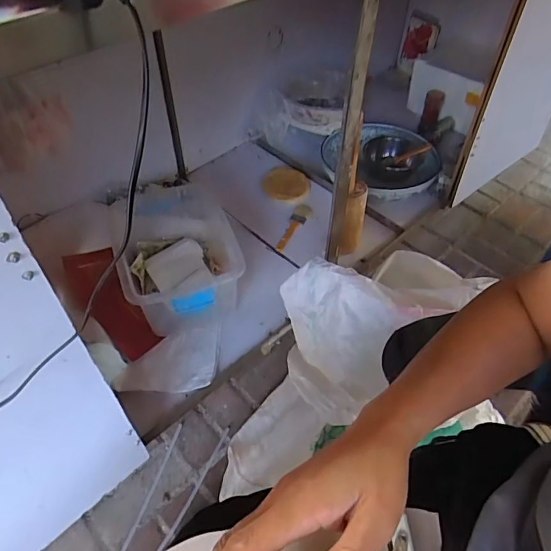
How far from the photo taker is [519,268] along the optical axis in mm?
1189

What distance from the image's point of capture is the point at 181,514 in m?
0.88

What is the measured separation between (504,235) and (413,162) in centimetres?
32.7

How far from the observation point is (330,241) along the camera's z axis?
894mm

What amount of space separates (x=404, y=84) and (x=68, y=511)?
1411mm

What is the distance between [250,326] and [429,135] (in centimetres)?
80.9

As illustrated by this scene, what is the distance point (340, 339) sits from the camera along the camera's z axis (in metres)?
0.74

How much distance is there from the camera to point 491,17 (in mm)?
1218

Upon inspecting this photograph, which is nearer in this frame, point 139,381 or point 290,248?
point 139,381

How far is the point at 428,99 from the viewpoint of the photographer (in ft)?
4.05

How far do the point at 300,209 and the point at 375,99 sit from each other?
48.8cm

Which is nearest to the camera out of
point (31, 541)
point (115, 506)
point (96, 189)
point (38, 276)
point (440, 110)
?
point (38, 276)

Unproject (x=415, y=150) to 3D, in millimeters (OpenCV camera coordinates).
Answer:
(391, -350, 1238)

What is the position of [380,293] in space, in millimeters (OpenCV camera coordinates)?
(169, 28, 717)

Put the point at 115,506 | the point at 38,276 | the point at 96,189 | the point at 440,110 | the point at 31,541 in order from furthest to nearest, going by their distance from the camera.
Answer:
the point at 440,110
the point at 96,189
the point at 115,506
the point at 31,541
the point at 38,276

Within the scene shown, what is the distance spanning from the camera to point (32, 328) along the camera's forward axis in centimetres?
44.7

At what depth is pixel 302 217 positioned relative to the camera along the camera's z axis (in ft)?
3.91

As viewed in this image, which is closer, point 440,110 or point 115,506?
point 115,506

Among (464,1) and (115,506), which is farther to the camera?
(464,1)

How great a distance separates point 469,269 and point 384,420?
1023 mm

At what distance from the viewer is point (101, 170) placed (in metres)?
1.07

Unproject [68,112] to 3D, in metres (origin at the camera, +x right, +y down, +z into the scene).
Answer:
(-0.414, -0.326, 0.886)

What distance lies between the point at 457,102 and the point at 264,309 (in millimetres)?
812
